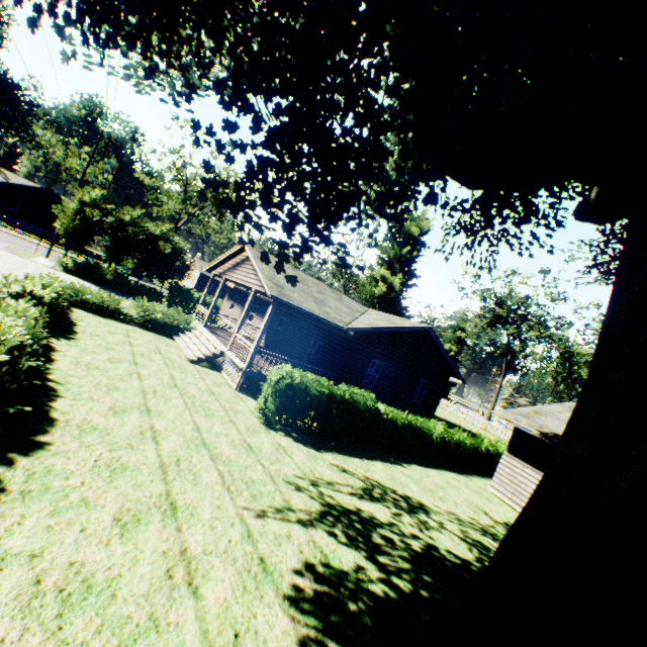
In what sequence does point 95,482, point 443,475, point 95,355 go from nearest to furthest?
1. point 95,482
2. point 95,355
3. point 443,475

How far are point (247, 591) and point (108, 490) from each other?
2929 millimetres

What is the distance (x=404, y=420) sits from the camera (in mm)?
15500

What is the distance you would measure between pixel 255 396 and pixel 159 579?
10195 millimetres

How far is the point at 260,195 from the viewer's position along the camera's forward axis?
4.94m

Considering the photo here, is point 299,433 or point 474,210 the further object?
point 299,433

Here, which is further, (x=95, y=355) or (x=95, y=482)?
(x=95, y=355)

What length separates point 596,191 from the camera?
5.93 metres

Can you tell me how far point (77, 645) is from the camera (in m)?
3.40

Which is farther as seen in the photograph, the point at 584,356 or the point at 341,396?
the point at 584,356

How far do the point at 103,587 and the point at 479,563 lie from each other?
8830mm

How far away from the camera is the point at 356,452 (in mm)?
13094

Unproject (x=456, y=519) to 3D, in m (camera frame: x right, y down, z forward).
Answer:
(4.45, 6.54, 10.82)

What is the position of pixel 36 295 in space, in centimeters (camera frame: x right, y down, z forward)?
(-1024, -99, 1156)

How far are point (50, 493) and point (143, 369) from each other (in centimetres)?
741

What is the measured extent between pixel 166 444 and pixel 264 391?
445 cm

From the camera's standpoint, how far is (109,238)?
89.6ft

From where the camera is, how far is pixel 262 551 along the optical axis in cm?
577

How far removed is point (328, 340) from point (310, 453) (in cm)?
838

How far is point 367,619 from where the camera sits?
209 inches

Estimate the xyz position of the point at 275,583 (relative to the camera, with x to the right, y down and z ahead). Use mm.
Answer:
(-775, 4199, 5219)

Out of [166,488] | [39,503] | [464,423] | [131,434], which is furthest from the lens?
[464,423]

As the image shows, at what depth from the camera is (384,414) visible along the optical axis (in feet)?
47.9
